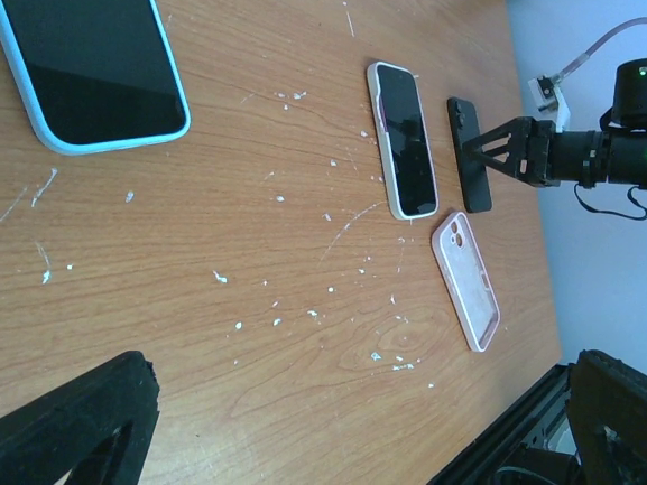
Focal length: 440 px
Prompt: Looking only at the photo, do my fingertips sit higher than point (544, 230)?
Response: No.

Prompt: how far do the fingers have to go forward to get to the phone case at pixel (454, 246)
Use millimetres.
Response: 360 millimetres forward.

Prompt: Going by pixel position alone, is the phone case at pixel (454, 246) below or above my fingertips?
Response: The phone case at pixel (454, 246) appears above the fingertips in the picture.

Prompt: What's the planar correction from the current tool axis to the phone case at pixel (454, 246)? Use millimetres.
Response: Go 105 millimetres right and 163 millimetres down.

